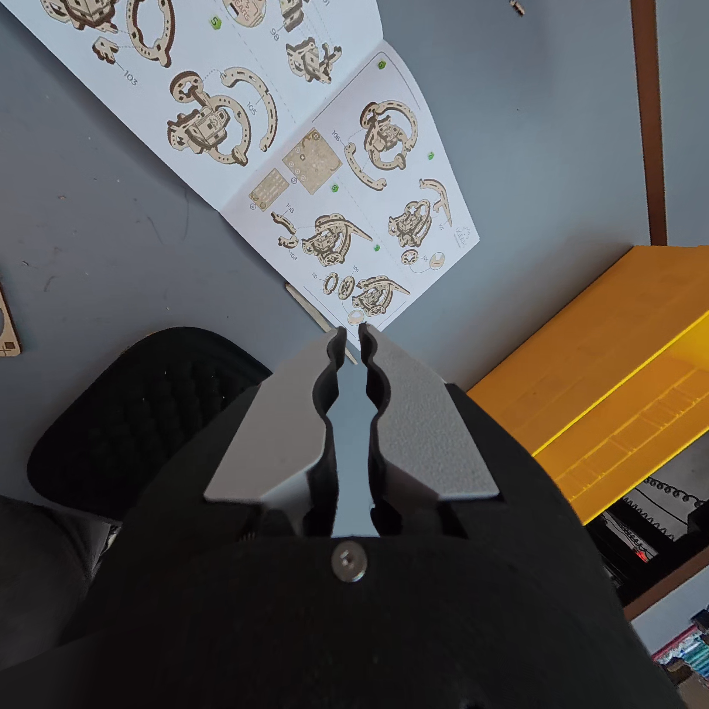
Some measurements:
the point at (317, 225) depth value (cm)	20.0
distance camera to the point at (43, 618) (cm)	23.3
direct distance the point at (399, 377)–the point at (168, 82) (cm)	18.2
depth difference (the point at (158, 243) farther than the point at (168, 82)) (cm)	4.1
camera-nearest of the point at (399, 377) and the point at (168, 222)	point at (399, 377)
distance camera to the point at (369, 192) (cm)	20.1
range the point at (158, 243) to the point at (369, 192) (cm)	13.9
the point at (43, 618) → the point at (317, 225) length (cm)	36.8
